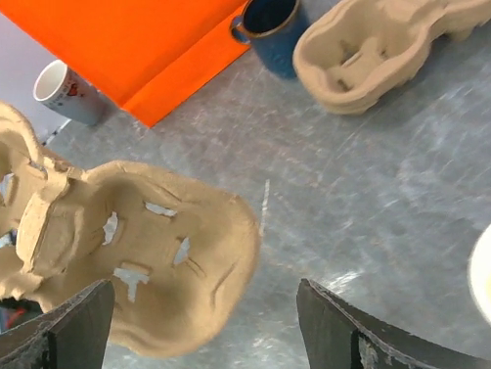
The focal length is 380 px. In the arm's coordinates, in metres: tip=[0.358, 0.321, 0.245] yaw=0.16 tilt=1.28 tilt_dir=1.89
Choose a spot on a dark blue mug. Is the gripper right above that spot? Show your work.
Dark blue mug: pixel (285, 28)
Spot straight below the gripper: (329, 343)
Gap right in the picture ≈ 0.009 m (as if seen from straight overhead; perspective puts the point's pixel left of the landing spot)
Gap up in the picture ≈ 0.289 m
Picture right, in the arm's axes = (cos(yaw), sin(yaw)) = (cos(0.16), sin(0.16)) = (0.987, 0.159)
Picture up, in the arm's axes = (-sin(yaw), cos(yaw)) = (-0.159, 0.987)
Move = gap right × picture right + gap up × picture up = 0.009 × (0.987, 0.159) + 0.289 × (-0.159, 0.987) = (-0.037, 0.287) m
New position = tip + move = (0.358, 0.321) + (-0.037, 0.287) = (0.321, 0.608) m
Distance to move = √((-0.037)² + 0.287²) = 0.289 m
Lined up (within 0.02 m)? 0.289 ≥ 0.02, so no
